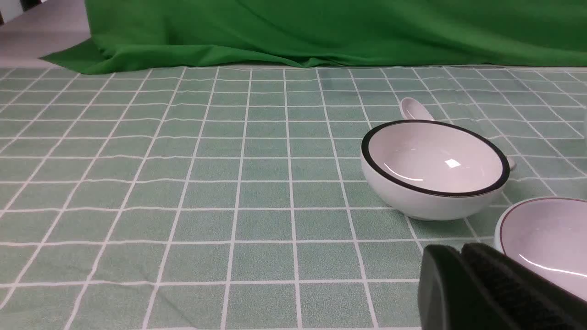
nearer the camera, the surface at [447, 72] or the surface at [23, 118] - the surface at [23, 118]
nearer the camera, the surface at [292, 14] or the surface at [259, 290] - the surface at [259, 290]
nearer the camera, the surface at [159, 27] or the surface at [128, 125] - the surface at [128, 125]
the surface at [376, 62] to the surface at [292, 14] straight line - 0.140 m
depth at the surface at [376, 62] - 0.613 m
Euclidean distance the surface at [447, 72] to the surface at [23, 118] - 0.548 m
